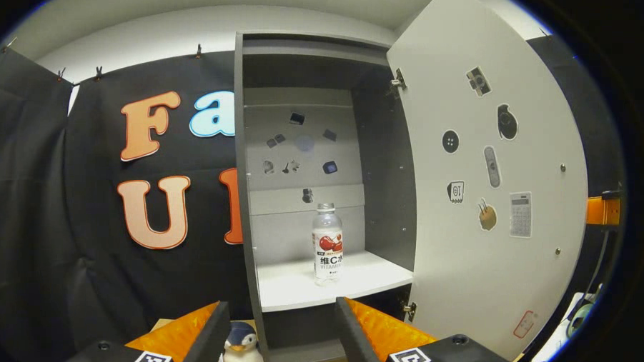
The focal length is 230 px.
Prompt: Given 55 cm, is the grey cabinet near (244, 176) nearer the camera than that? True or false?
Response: True

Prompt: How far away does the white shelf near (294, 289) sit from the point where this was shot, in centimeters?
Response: Approximately 43 cm

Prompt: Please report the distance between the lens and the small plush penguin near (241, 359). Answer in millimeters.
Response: Approximately 375 mm

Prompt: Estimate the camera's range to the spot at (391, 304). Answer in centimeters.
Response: Approximately 51 cm

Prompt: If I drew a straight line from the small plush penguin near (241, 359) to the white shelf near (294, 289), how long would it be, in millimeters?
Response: Approximately 280 mm

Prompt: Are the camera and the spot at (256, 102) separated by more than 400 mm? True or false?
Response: True

